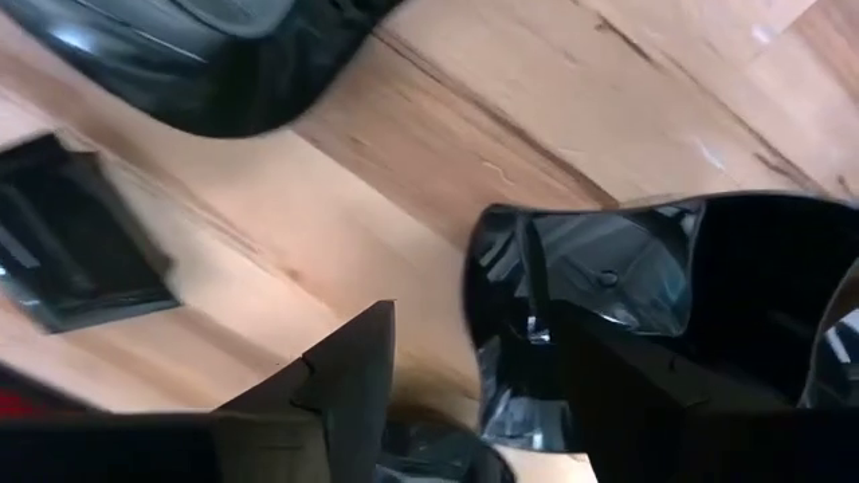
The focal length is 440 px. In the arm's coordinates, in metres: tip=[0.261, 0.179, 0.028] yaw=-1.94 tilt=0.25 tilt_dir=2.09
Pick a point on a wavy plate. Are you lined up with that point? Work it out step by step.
Wavy plate: pixel (631, 290)
Where the gripper would land: (488, 246)
Gap right in the picture ~ 0.045 m
Gap up in the picture ~ -0.011 m
Picture right, in the arm's axes = (cos(yaw), sin(yaw)) = (cos(-1.94), sin(-1.94)) = (-0.361, -0.933)
Picture up, in the arm's axes = (-sin(yaw), cos(yaw)) = (0.933, -0.361)
Move = gap right * picture right + gap up * picture up = 0.045 * (-0.361, -0.933) + (-0.011) * (0.933, -0.361) = (-0.027, -0.038) m
Target = tip + move = (0.261, 0.179) + (-0.027, -0.038) = (0.234, 0.141) m
Distance to move = sqrt((-0.027)**2 + (-0.038)**2) = 0.047 m
Lined up (within 0.02 m)? 0.047 >= 0.02, so no
